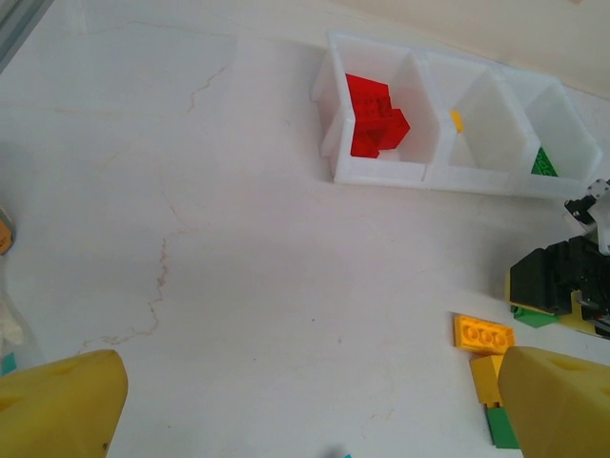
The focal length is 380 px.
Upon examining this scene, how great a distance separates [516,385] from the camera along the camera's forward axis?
8.7 centimetres

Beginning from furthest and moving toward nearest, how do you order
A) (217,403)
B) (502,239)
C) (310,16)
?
(310,16), (502,239), (217,403)

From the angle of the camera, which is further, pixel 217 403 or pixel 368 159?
pixel 368 159

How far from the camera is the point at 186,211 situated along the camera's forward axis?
355 millimetres

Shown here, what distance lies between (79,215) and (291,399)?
23.9cm

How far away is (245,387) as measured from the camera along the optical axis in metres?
0.296

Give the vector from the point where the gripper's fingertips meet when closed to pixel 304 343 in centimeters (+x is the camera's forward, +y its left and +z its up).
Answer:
(23.3, 0.2, -6.5)

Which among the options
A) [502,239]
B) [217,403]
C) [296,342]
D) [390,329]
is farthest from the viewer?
[502,239]

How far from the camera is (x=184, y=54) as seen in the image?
1.491ft

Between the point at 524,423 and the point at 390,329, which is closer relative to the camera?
the point at 524,423

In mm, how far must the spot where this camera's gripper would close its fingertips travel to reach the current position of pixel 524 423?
50

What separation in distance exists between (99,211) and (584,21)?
81.8 cm

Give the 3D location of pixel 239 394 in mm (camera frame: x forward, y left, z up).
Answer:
(292, 52, -130)

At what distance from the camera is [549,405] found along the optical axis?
2.98 inches

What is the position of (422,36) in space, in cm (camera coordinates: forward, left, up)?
(65.0, -20.5, 33.5)

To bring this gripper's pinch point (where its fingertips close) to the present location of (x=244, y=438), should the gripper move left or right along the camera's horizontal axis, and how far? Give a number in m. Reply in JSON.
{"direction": "left", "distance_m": 0.047}

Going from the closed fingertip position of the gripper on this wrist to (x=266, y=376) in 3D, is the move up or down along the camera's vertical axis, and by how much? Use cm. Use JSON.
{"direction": "down", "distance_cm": 8.6}

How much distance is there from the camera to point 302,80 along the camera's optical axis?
0.492 m

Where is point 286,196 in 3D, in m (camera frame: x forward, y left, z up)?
(0.396, 0.020, 0.034)

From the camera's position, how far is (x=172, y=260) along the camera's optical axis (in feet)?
1.079

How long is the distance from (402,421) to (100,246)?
0.975 ft

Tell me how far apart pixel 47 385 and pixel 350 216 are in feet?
1.155

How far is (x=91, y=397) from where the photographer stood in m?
0.081

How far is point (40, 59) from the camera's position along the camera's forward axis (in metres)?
0.392

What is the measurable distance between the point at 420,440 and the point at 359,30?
569 millimetres

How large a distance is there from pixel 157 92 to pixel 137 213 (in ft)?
0.515

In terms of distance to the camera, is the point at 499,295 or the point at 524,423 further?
the point at 499,295
